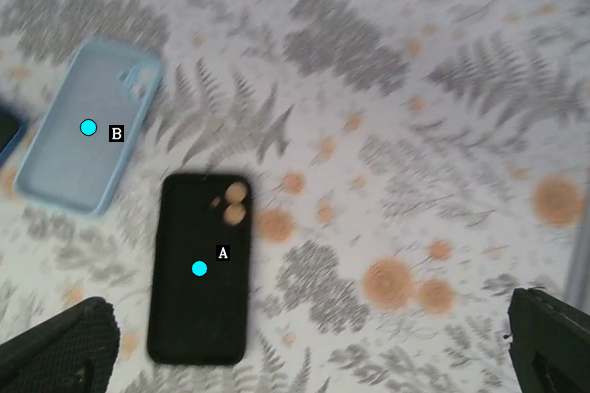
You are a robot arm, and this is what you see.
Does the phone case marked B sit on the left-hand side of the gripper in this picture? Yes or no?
Yes.
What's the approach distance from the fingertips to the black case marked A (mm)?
Ignoring sideways offset, the black case marked A is ahead of the fingertips along the approach axis by 192 mm.
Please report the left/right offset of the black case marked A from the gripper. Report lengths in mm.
The side offset from the fingertips to the black case marked A works out to 95 mm to the left.
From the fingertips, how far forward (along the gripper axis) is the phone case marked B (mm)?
In the gripper's forward direction, the gap from the tips to the phone case marked B measures 259 mm.
